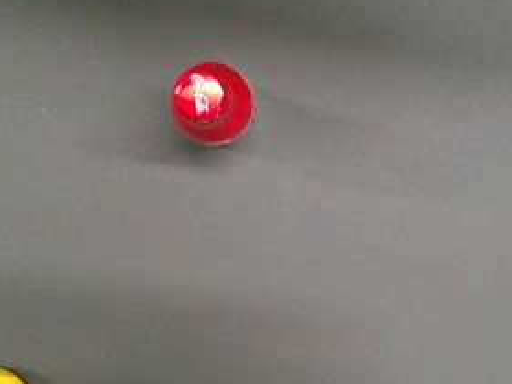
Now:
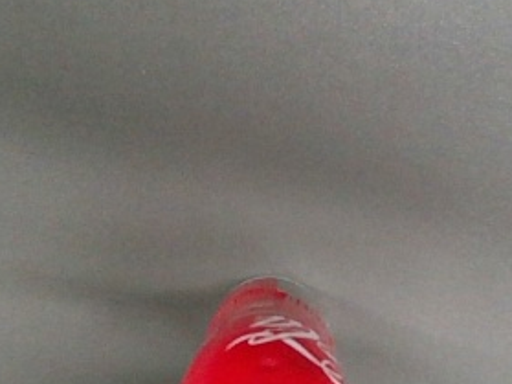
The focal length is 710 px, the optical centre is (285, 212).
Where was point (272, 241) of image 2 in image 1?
[222, 57]
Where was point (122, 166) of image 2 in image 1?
[134, 20]
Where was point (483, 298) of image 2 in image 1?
[343, 82]
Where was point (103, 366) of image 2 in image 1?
[132, 135]
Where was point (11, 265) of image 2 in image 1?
[76, 80]
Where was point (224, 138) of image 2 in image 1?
[191, 0]
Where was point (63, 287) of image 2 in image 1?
[106, 91]
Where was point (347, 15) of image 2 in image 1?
out of view
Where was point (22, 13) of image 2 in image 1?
out of view
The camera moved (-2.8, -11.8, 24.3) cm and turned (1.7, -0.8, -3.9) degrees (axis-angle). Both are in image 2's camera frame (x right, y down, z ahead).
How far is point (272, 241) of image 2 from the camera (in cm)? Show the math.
Match in image 1: (222, 57)
Lens distortion: small
Corrected for the turn = (222, 57) rotated by (-1.7, 0.8, 3.9) degrees = (242, 76)
Shift in y = 76 - 241 = -165 px
Pixels from centre = 76 - 212 = -136 px
Depth = (focal length · move down - pixels from centre · move ahead) / shift = (710 · (-11.8) - (-136) · 24.3) / (-165) = (-8378 - (-3304.8)) / (-165) = -5073.2 / (-165) = 30.7 cm
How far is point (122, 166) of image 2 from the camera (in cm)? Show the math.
Match in image 1: (134, 20)
Lens distortion: small
Corrected for the turn = (134, 20) rotated by (-1.7, 0.8, 3.9) degrees = (158, 34)
Shift in y = 34 - 166 = -132 px
Pixels from centre = 34 - 212 = -178 px
Depth = (focal length · move down - pixels from centre · move ahead) / shift = (710 · (-11.8) - (-178) · 24.3) / (-132) = (-8378 - (-4325.4)) / (-132) = -4052.6 / (-132) = 30.7 cm
